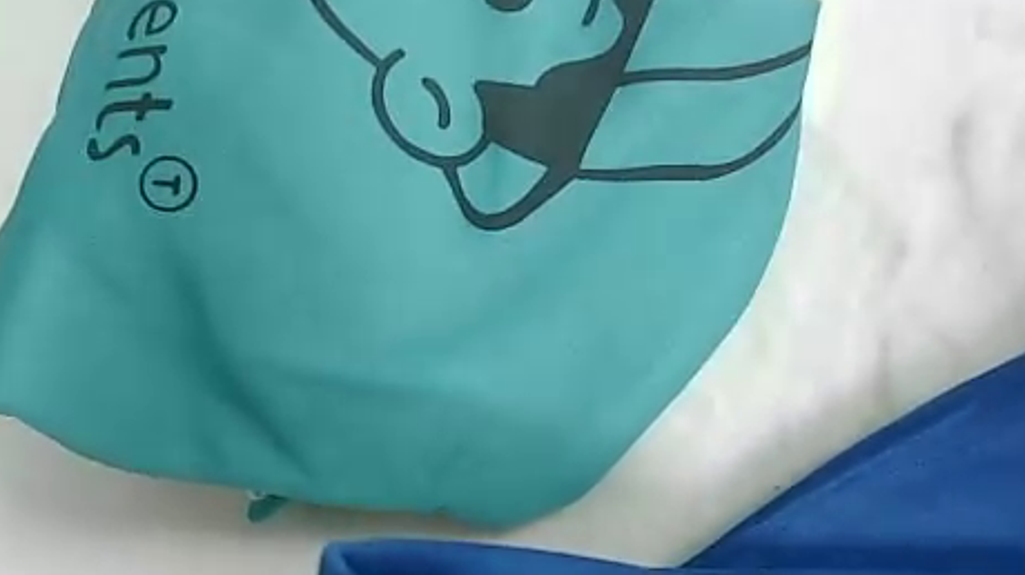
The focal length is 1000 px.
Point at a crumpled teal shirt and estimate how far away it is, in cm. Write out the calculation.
Location: (382, 232)
Opposite edges: (64, 80), (728, 333)
Apparent span = sqrt((728 - 64)^2 + (333 - 80)^2) = 711 px
Physical span ≈ 16.0 cm
Distance = focal length * physical span / apparent span = 1000 * 16.0 / 711 = 22.5 cm
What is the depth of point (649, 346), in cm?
21.7
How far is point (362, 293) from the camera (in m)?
0.210
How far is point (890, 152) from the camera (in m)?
0.215
